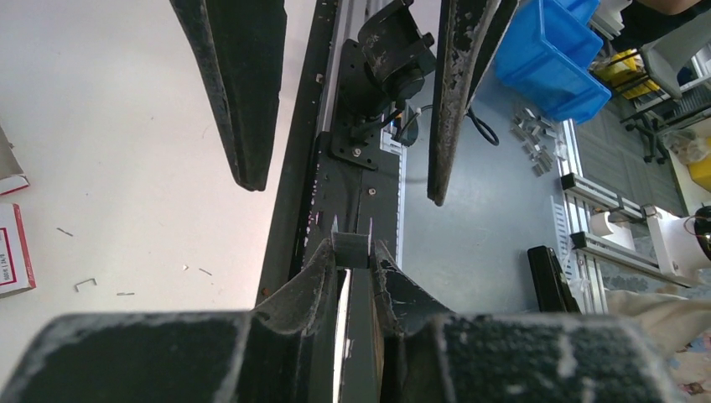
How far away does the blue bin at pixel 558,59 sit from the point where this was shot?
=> 0.636 metres
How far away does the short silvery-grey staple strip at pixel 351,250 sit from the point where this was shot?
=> 0.125 metres
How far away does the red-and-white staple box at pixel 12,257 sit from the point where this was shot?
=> 0.261 metres
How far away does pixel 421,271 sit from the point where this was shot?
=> 0.470 metres
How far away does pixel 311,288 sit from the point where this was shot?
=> 0.092 metres
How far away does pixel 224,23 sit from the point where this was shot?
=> 0.090 metres
